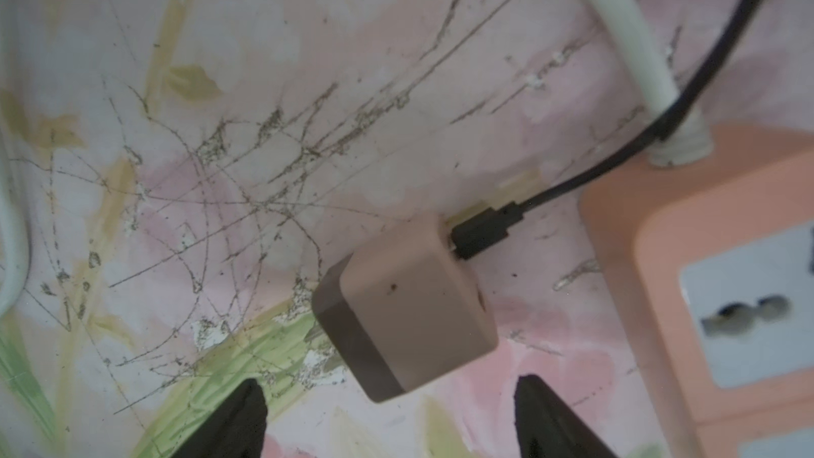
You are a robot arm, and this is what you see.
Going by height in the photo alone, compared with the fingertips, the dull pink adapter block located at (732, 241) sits higher.
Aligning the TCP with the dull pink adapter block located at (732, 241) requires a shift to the right.
